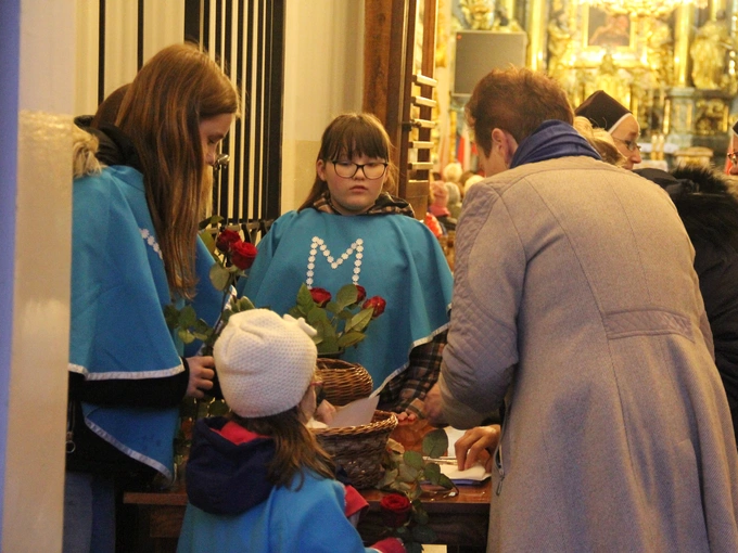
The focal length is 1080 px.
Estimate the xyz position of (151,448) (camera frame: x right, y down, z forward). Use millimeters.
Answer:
(-433, 343, 2159)

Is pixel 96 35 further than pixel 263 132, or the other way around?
pixel 263 132

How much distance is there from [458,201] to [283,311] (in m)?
7.46

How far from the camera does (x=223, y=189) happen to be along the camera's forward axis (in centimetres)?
436

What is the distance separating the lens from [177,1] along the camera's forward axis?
13.3 feet

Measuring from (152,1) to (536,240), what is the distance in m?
2.36

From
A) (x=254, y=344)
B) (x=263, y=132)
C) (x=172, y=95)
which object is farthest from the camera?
(x=263, y=132)

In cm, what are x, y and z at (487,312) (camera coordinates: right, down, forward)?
(22, 7, 202)

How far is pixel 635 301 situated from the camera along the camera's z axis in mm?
2016

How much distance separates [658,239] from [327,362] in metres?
0.74

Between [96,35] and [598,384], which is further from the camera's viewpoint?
[96,35]

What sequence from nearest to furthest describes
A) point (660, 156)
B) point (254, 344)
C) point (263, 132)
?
point (254, 344), point (263, 132), point (660, 156)

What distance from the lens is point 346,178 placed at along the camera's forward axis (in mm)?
3113

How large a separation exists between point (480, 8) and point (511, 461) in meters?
17.0

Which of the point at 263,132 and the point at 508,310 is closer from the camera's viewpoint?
the point at 508,310

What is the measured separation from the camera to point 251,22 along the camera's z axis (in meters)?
4.47

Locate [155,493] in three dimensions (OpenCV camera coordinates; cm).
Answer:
(-43, 44, 217)

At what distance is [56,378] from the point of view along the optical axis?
1533 millimetres

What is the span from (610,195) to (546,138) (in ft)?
0.60

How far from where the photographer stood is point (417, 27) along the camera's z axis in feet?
20.1

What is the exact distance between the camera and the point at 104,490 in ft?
7.29

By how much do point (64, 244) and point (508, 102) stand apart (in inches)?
41.4

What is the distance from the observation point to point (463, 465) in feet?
7.63
